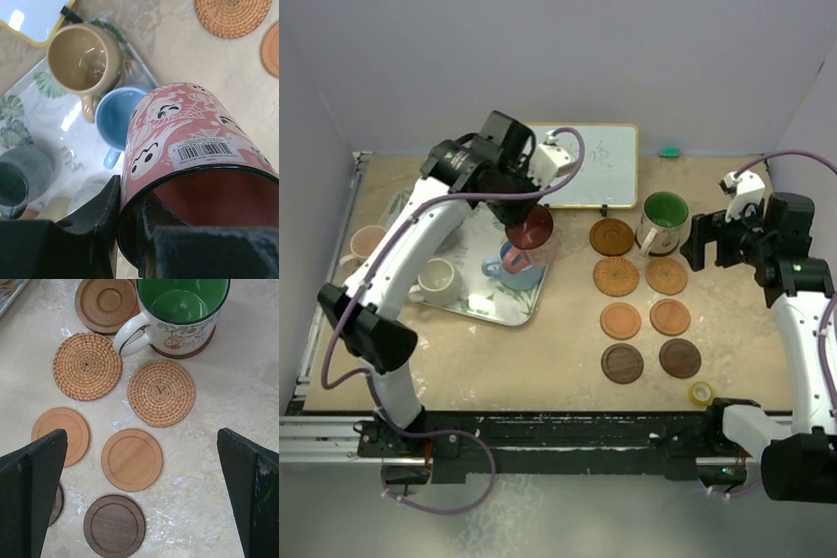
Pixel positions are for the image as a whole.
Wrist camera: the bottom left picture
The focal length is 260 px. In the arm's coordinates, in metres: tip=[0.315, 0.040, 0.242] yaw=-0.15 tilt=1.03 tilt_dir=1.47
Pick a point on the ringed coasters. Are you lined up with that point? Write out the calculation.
Ringed coasters: at (131, 459)
Spot straight below the gripper: (155, 437)
Offset right in the picture ~ -0.035 m
Offset up in the picture ~ -0.032 m
Picture right, in the arm's axes = (cos(yaw), sin(yaw)) = (cos(-0.15), sin(-0.15)) = (0.989, -0.149)
Picture up, in the arm's axes = (-sin(yaw), cos(yaw)) = (0.149, 0.989)
Move = offset right * picture right + offset up * picture up = -0.035 * (0.989, -0.149) + (-0.032) * (0.149, 0.989) = (-0.039, -0.026) m
Goal = tip + move = (0.315, 0.040) + (-0.039, -0.026) = (0.276, 0.014) m
Length of the move = sqrt((-0.039)**2 + (-0.026)**2) = 0.047 m
Lined up (within 0.02 m)? 0.047 >= 0.02, so no
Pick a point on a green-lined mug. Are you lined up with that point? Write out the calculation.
Green-lined mug: at (183, 286)
Spot straight below the gripper: (155, 437)
Offset right in the picture ~ 0.042 m
Offset up in the picture ~ 0.209 m
Picture right, in the arm's axes = (cos(yaw), sin(yaw)) = (cos(-0.15), sin(-0.15)) = (0.989, -0.149)
Picture up, in the arm's axes = (-sin(yaw), cos(yaw)) = (0.149, 0.989)
Move = offset right * picture right + offset up * picture up = 0.042 * (0.989, -0.149) + 0.209 * (0.149, 0.989) = (0.073, 0.200) m
Goal = tip + move = (0.315, 0.040) + (0.073, 0.200) = (0.388, 0.240) m
Length of the move = sqrt(0.073**2 + 0.200**2) = 0.213 m
Lined up (within 0.02 m)? 0.213 >= 0.02, so no
